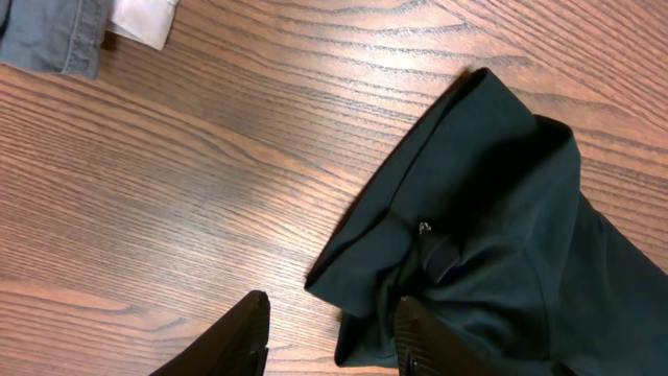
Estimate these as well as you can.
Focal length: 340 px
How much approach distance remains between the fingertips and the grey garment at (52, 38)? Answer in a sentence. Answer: To be level with the grey garment at (52, 38), the gripper must still advance 0.100 metres.
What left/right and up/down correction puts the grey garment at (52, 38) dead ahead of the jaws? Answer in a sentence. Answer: The horizontal and vertical correction to target the grey garment at (52, 38) is 0.131 metres to the left and 0.066 metres up.
